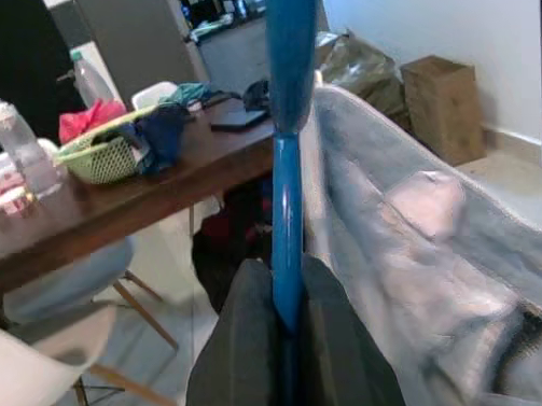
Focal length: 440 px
Tell me if the spot at pixel column 357, row 159 is beyond 9 in from the camera. Return a boolean. false
Let me know the depth of the spot at pixel column 334, row 335. (Unit: inches) 2.8
Please report how much more distance separates the camera from the spot at pixel column 10, row 183 than from the spot at pixel column 272, row 38. (Unit: inches) 37.1
Please give distance of the spot at pixel column 272, row 38 from the spot at pixel column 24, row 265. (Unit: inches) 31.6
